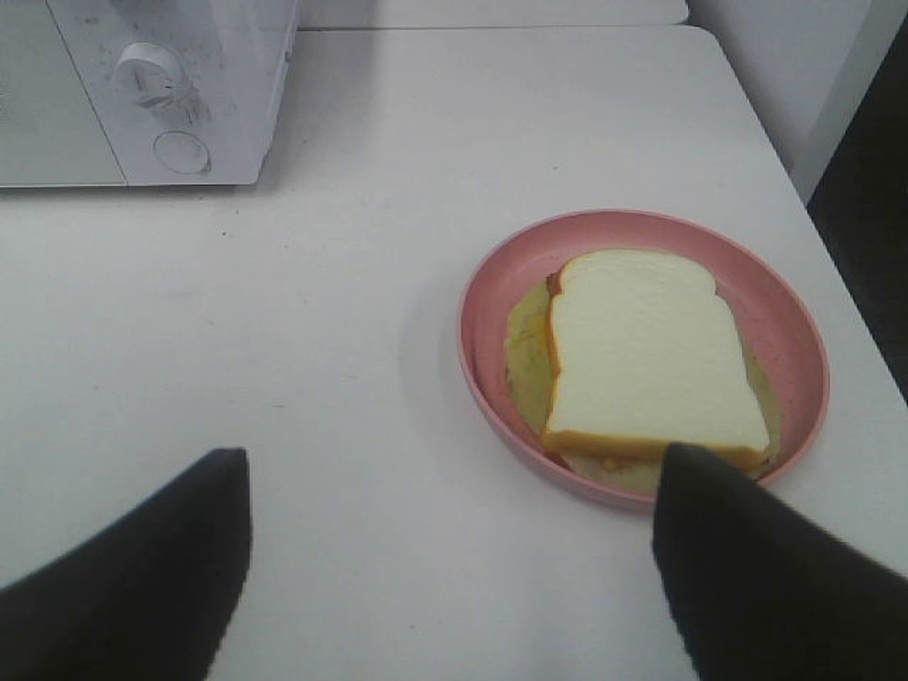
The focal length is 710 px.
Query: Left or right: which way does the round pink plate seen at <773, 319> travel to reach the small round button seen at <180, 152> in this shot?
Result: left
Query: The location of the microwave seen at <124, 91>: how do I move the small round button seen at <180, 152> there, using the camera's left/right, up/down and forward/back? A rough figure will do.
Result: 0.01 meters left; 0.02 meters up; 0.05 meters back
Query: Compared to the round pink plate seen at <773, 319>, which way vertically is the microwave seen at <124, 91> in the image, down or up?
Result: up
